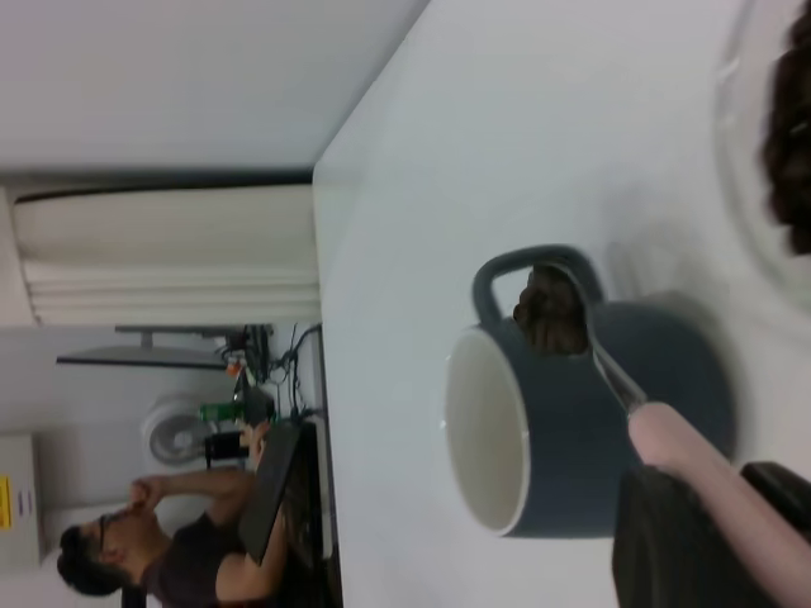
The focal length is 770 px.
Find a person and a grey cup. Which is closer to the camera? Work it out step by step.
Person: at (153, 545), depth ~ 210.3 cm
Grey cup: at (583, 407), depth ~ 26.2 cm
Depths: 26.2 < 210.3
Answer: grey cup
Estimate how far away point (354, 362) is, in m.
0.801
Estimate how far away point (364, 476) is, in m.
0.792
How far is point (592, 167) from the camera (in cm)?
36.5
